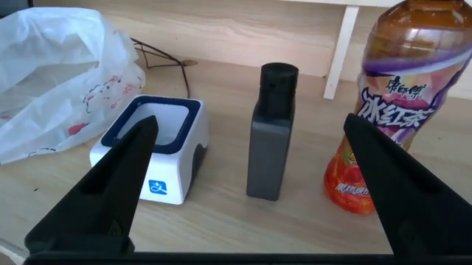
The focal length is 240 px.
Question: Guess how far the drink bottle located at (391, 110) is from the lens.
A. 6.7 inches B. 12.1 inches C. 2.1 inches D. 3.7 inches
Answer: A

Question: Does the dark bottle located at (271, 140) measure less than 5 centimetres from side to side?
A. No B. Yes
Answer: B

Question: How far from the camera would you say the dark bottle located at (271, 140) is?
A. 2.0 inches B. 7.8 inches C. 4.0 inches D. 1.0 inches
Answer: B

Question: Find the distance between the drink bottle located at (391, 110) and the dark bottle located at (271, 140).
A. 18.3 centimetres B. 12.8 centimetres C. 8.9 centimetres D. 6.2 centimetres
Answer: C

